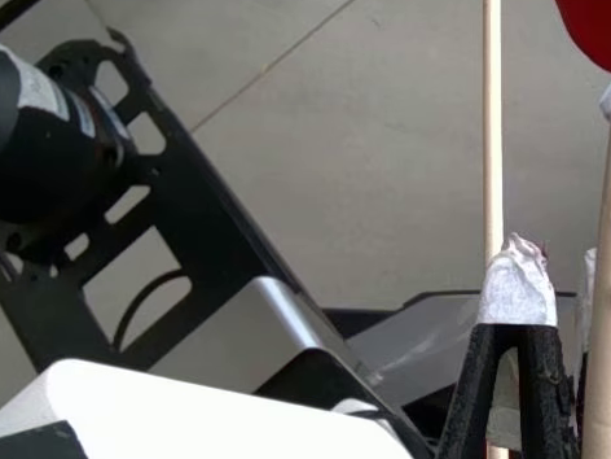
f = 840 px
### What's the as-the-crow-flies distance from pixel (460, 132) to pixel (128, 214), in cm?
Around 54.3 cm.

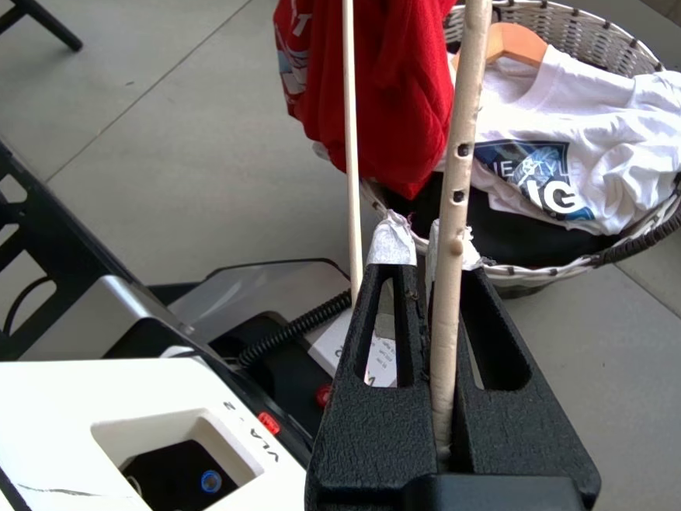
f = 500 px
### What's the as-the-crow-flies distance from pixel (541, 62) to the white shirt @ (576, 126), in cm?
Around 9.2 cm.

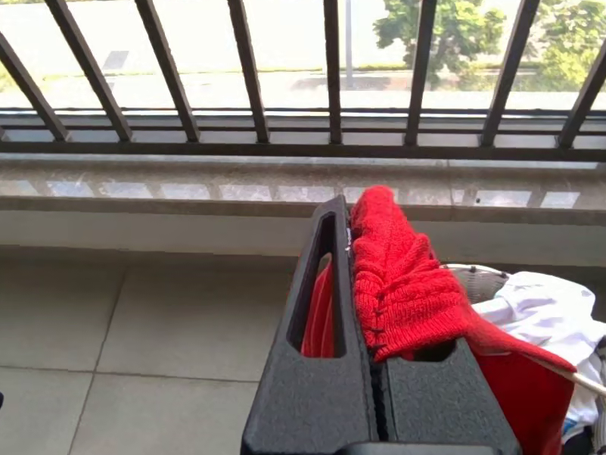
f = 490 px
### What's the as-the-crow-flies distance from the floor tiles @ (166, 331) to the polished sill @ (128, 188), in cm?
Around 32.3 cm.

